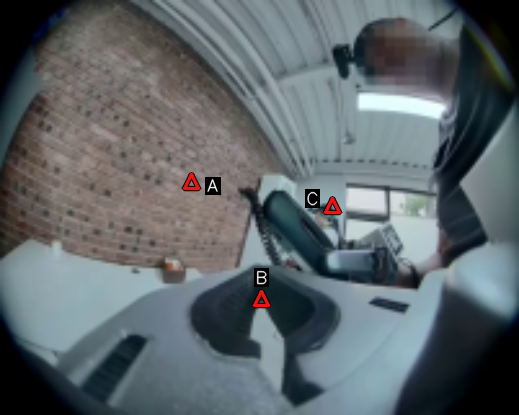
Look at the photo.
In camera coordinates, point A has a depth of 88 cm.
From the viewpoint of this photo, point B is 10 cm away.
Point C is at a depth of 223 cm.
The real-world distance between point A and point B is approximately 99 cm.
